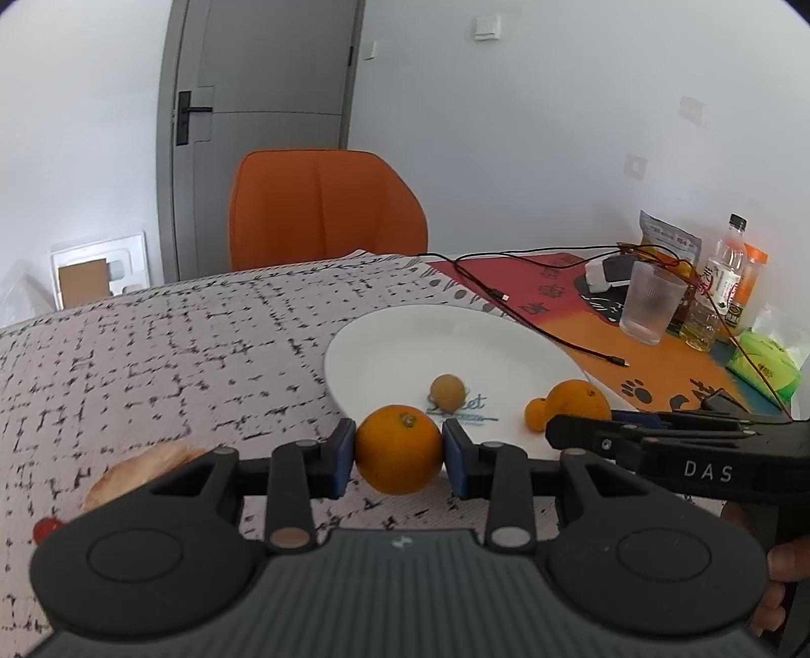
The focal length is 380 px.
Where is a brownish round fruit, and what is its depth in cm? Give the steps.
Pixel: (448, 393)
Endpoints: (435, 379), (461, 406)
Apparent size = √((461 − 435)² + (406 − 379)²) = 37 px
Real size ≈ 2.8 cm
Depth = focal length × real size ÷ apparent size = 380 × 2.8 ÷ 37 = 28.8 cm
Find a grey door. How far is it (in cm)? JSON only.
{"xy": [262, 117], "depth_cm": 134.9}
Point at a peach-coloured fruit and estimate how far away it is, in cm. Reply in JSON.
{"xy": [147, 468], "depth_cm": 17.0}
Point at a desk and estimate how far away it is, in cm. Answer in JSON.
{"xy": [176, 343], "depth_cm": 30.9}
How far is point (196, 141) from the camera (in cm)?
123.6
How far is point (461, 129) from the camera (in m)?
1.06
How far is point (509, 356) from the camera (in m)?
0.34
